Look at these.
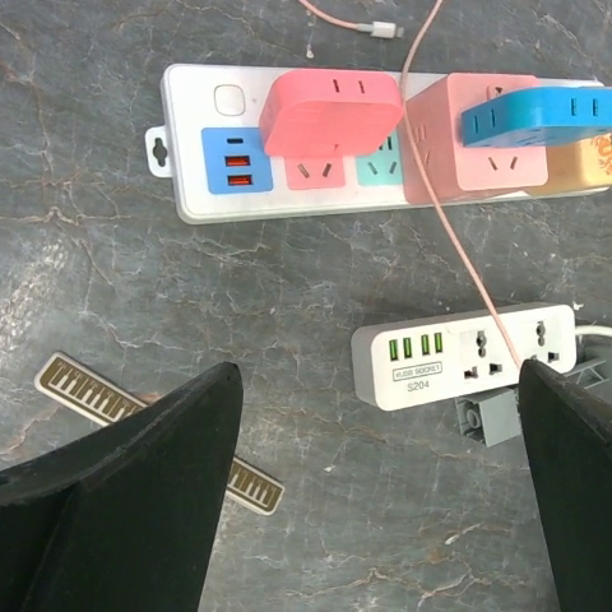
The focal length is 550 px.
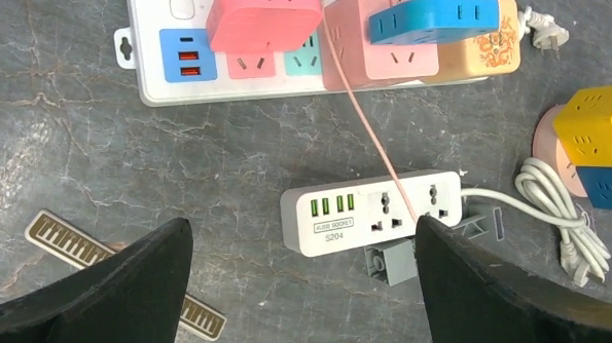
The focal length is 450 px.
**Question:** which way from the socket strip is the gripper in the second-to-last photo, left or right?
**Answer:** right

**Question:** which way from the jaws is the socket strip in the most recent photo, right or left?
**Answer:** left

